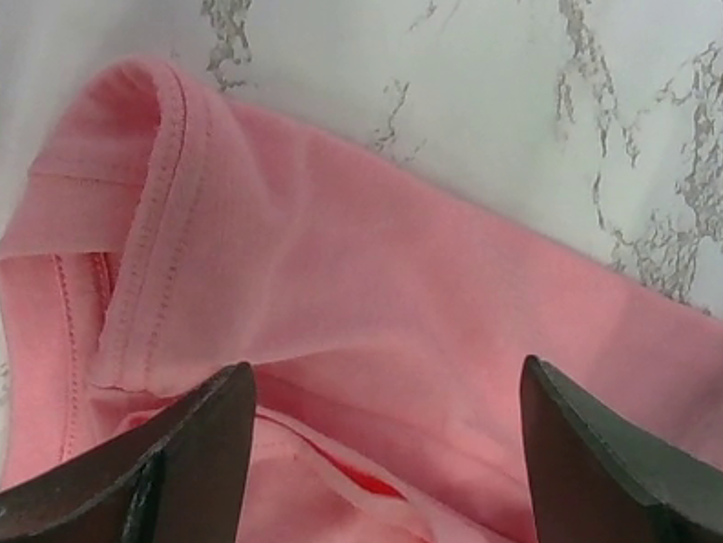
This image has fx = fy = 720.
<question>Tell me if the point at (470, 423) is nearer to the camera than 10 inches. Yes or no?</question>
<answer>yes</answer>
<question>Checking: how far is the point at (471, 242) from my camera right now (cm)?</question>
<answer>I'd estimate 19.5 centimeters.</answer>
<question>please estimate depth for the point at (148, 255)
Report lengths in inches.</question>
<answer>Around 5.8 inches.</answer>
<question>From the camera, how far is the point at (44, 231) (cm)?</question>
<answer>14.8 centimeters from the camera.</answer>
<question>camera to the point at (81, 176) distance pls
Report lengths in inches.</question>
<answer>It's about 5.9 inches away.</answer>
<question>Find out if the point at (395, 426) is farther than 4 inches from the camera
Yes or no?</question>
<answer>yes</answer>
